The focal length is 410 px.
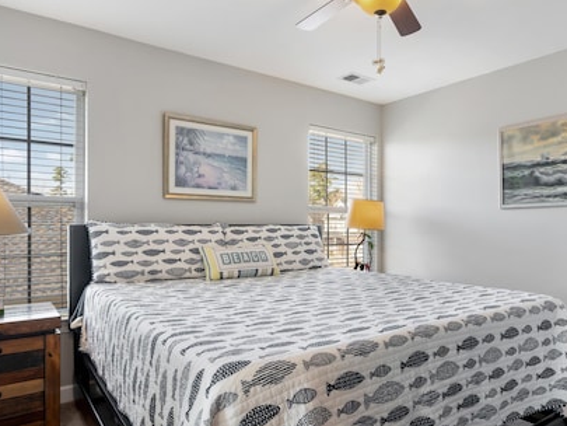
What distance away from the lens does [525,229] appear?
339 cm

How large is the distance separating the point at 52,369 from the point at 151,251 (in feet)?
2.94

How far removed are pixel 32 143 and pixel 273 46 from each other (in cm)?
187

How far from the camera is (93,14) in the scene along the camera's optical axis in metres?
2.89

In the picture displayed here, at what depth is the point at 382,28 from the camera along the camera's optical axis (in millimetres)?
2928

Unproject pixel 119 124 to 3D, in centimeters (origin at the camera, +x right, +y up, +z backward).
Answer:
(-122, 66, -319)

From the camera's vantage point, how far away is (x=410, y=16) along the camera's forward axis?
2.20 metres

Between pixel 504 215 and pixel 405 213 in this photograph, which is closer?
pixel 504 215

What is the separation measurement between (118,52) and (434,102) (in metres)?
2.96

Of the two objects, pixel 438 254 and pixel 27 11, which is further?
pixel 438 254

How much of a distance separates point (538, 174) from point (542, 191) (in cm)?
15

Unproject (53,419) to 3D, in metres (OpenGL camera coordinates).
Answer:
(-1.27, -1.15, -2.32)

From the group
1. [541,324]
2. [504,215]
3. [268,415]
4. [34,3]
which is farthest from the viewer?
[504,215]

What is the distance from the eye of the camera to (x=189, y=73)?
3513 millimetres

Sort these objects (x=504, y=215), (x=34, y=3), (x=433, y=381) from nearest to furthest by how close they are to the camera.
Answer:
(x=433, y=381), (x=34, y=3), (x=504, y=215)

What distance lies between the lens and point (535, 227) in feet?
10.9

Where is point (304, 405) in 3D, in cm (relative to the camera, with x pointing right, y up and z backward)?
(6, -51, -106)

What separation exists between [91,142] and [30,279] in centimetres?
104

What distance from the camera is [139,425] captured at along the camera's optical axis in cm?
147

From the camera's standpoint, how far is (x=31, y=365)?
7.48 ft

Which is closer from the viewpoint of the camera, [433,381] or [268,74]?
[433,381]

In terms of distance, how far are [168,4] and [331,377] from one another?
255 centimetres

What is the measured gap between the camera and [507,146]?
11.6 feet
